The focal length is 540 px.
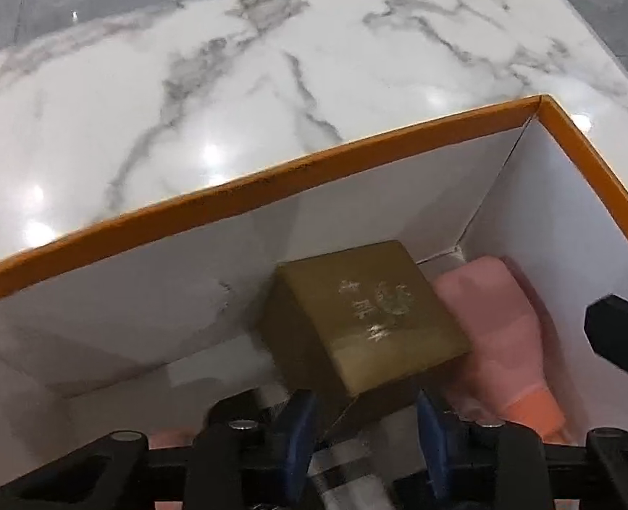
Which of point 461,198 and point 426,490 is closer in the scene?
point 426,490

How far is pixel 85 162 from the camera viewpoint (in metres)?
0.293

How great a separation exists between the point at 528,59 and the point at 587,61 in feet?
0.196

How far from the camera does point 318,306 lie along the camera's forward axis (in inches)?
7.57

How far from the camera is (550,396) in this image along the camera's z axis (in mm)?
207

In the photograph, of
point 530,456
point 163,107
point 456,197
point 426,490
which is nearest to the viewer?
point 530,456

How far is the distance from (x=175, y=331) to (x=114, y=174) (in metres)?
0.125

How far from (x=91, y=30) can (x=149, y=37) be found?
0.050 m

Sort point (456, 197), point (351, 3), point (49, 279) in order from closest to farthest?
point (49, 279)
point (456, 197)
point (351, 3)

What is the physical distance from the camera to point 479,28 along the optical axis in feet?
1.232

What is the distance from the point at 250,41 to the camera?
0.348 metres

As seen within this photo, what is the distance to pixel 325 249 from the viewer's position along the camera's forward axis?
0.207 m

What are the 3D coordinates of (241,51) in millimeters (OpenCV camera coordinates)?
(-50, -135, 342)

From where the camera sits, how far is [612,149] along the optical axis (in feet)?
1.075

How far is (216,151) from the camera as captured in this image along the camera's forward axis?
30.1 centimetres

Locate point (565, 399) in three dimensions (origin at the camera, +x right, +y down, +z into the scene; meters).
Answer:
(0.112, 0.065, 0.219)

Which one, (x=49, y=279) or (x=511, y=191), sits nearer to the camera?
(x=49, y=279)

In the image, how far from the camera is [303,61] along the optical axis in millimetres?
341

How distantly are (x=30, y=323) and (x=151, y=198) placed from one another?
138 millimetres

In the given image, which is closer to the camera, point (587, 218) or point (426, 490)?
point (587, 218)

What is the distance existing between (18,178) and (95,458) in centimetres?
25.5

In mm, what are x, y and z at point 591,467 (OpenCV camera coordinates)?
(49, 39, 83)

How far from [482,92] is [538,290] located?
6.83 inches
